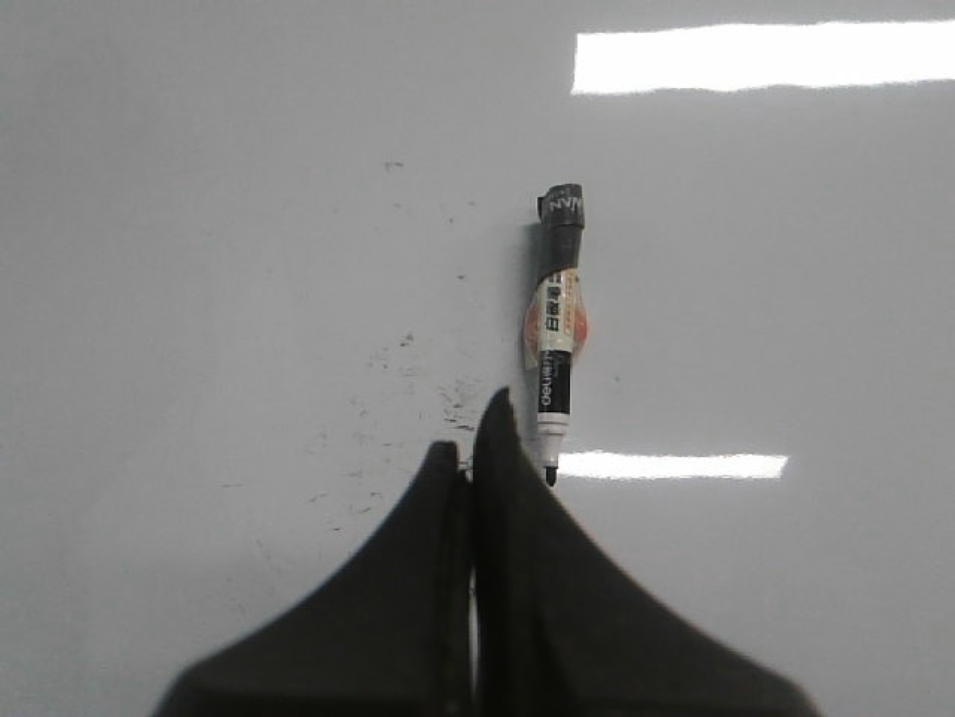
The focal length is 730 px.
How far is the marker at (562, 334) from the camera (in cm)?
32.9
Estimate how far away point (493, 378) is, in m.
0.346
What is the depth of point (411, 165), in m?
0.373
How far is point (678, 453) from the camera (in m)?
0.336
